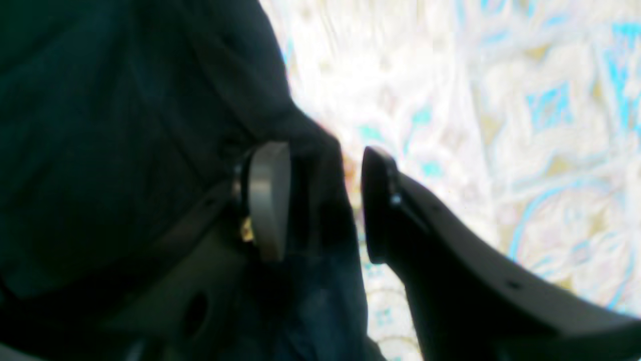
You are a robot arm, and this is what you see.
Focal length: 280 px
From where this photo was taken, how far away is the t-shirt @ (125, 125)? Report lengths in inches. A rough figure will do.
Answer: 5 inches
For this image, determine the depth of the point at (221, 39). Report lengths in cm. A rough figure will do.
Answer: 13 centimetres
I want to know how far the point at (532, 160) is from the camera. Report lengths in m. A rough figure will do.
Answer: 0.15 metres
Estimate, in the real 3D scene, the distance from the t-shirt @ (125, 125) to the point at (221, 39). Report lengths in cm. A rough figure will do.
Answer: 6 centimetres
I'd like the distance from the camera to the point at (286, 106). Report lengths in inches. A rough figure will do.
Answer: 5 inches
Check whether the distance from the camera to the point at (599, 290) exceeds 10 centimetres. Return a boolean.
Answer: true
